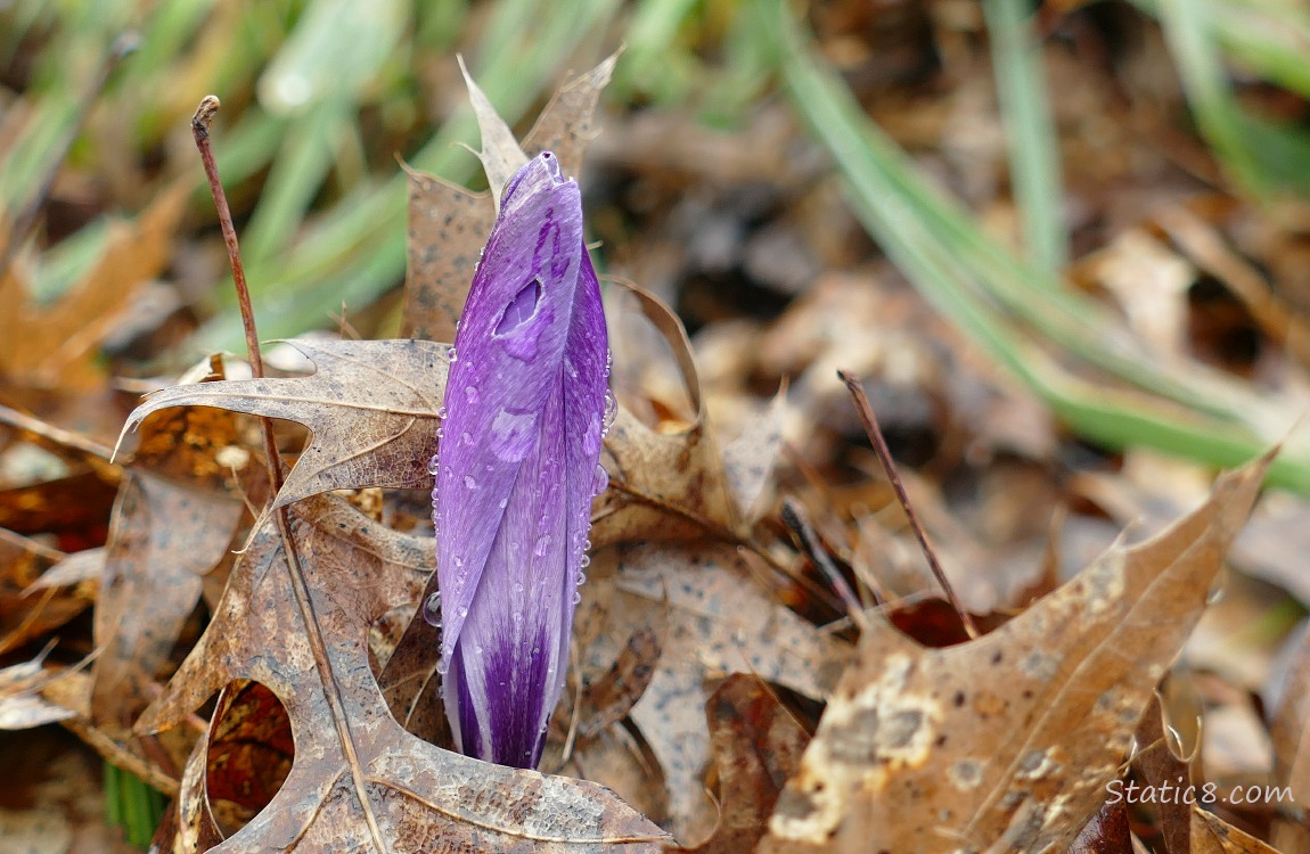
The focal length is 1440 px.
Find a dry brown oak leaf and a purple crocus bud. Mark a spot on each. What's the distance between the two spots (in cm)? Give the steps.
Dry brown oak leaf: at (402, 424), depth ~ 10.1 cm
Purple crocus bud: at (522, 467), depth ~ 9.4 cm
Offset in the image plane ~ 1.0 cm
Depth offset = 10.1 - 9.4 = 0.7 cm
Straight-line distance = sqrt(offset in the image plane**2 + depth offset**2) = sqrt(1.0**2 + 0.7**2) = 1.2 cm
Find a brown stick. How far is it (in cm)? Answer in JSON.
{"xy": [902, 497], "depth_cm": 10.9}
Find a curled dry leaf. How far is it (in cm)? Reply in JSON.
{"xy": [162, 548], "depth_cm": 11.7}
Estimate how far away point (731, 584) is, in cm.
12.1
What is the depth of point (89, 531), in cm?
13.5
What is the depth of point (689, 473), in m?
0.120
